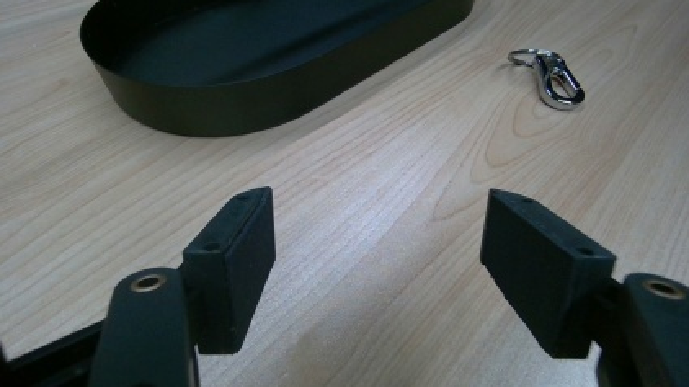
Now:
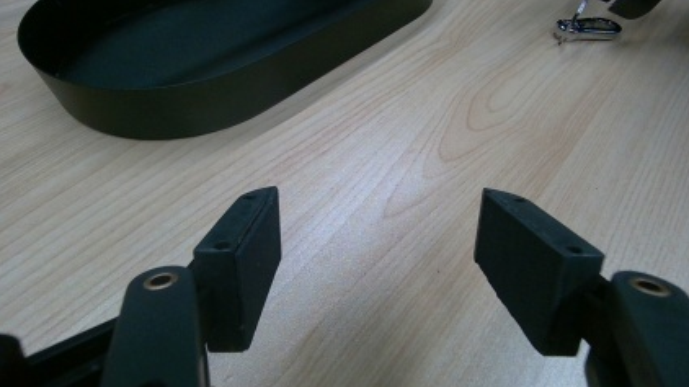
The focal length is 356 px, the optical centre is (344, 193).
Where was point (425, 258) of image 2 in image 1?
[476, 263]
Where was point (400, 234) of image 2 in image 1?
[450, 237]
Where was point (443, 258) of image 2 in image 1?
hidden
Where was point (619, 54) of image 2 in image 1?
[670, 63]
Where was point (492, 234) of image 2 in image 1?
on the gripper
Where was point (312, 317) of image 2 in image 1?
[365, 317]
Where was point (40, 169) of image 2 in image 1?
[95, 161]
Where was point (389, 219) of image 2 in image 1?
[438, 222]
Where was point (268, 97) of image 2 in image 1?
[314, 97]
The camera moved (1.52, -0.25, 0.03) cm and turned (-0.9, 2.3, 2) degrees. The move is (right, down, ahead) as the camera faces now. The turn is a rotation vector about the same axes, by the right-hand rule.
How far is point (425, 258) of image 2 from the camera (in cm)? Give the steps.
Match in image 1: (476, 263)
Lens distortion: small
With the camera's turn undone = (476, 263) rotated by (0.9, -2.3, -2) degrees = (462, 252)
Disparity in x = 462 − 425 = 37 px
Pixels from centre = 462 − 344 = 118 px
Depth = (focal length × move right − pixels from centre × move ahead) / disparity = (356 × 1.52 − 118 × 0.03) / 37 = (541.12 − 3.54) / 37 = 537.58 / 37 = 14.5 cm
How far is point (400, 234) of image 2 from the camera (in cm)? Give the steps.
Match in image 1: (450, 237)
Lens distortion: small
With the camera's turn undone = (450, 237) rotated by (0.9, -2.3, -2) degrees = (436, 227)
Disparity in x = 436 − 400 = 36 px
Pixels from centre = 436 − 344 = 92 px
Depth = (focal length × move right − pixels from centre × move ahead) / disparity = (356 × 1.52 − 92 × 0.03) / 36 = (541.12 − 2.76) / 36 = 538.36 / 36 = 15.0 cm
